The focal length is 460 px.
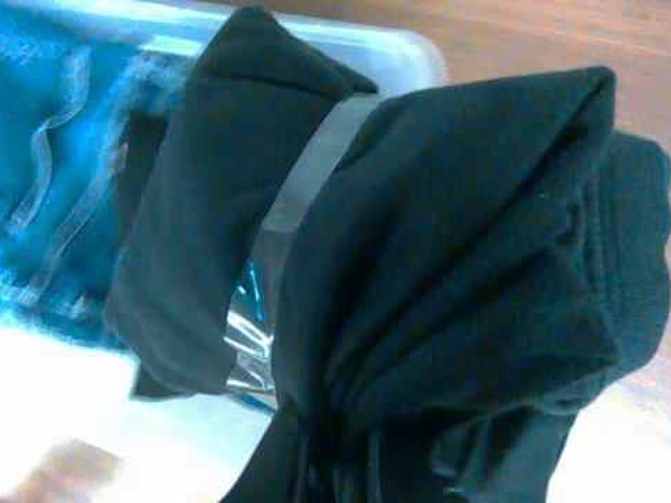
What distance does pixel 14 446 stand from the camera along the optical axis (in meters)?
0.455

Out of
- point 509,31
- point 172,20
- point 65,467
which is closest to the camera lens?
point 172,20

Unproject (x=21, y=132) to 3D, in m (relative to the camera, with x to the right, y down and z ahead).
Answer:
(-0.233, -0.089, 0.324)

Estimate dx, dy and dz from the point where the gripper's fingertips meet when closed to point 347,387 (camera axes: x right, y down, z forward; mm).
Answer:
(6, -11, -17)

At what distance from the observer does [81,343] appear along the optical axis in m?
0.332

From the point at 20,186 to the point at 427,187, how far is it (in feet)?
1.145

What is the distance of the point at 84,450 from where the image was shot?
0.437m

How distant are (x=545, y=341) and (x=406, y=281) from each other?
26 millimetres

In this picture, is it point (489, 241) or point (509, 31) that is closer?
point (489, 241)

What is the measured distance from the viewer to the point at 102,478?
0.434m

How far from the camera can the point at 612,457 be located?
0.341m

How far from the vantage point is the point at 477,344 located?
0.078m

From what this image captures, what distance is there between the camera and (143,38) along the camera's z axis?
0.299 meters

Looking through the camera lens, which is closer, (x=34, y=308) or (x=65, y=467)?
(x=34, y=308)

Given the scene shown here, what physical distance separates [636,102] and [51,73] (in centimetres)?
42.8

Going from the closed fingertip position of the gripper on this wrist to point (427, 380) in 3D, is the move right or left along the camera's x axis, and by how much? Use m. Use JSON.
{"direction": "right", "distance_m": 0.019}

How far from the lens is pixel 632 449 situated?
0.338 m

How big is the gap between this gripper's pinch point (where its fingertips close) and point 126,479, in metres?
0.430

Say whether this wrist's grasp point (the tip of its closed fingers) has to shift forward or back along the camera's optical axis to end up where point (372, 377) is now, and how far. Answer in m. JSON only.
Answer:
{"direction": "back", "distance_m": 0.018}

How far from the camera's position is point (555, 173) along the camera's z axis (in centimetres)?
8.0

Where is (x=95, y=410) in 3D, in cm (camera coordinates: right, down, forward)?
(-23.4, 15.5, 43.0)

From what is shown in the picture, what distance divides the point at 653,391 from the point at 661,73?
9.08 inches

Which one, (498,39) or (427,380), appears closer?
(427,380)

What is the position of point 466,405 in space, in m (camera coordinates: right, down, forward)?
(0.022, 0.027, 0.079)

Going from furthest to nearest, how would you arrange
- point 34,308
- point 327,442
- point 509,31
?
point 509,31
point 34,308
point 327,442

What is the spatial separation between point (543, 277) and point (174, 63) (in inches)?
11.67

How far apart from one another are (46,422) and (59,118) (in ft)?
1.023
